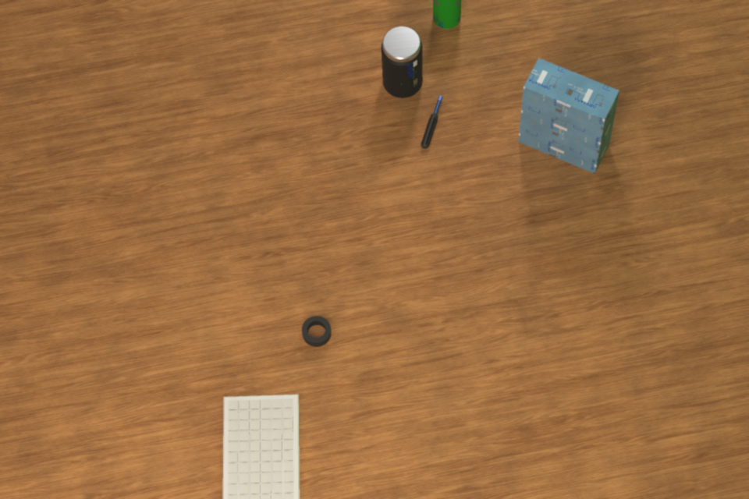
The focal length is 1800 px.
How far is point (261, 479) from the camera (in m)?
3.051
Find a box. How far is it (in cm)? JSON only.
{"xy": [567, 115], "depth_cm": 315.2}
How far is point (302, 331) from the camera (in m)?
3.159
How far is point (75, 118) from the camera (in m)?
3.371
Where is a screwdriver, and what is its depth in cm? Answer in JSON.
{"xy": [431, 125], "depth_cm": 332.6}
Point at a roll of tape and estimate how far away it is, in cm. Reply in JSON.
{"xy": [313, 323], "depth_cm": 317.2}
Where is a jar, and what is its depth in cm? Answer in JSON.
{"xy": [402, 61], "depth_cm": 324.8}
